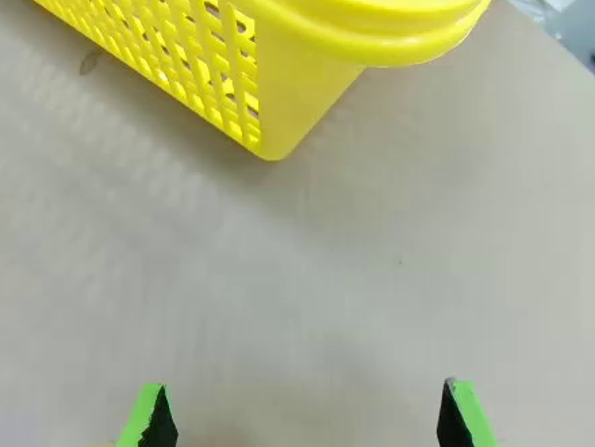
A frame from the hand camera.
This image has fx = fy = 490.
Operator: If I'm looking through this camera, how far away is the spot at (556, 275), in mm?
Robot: 277
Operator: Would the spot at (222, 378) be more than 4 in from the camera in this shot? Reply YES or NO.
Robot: YES
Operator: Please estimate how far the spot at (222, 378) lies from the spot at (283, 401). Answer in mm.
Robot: 33
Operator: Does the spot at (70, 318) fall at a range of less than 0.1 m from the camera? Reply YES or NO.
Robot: NO
